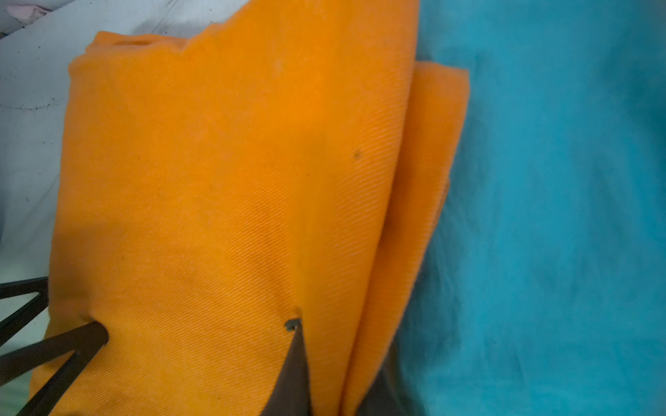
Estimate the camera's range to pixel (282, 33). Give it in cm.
approx. 11.8 cm
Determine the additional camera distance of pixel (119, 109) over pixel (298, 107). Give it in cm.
approx. 4.8 cm
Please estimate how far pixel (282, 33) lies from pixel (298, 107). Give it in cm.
approx. 3.8 cm
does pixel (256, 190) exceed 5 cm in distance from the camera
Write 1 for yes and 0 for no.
1
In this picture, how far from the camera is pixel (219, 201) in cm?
approx. 12.9 cm
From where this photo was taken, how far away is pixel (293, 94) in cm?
approx. 11.6 cm
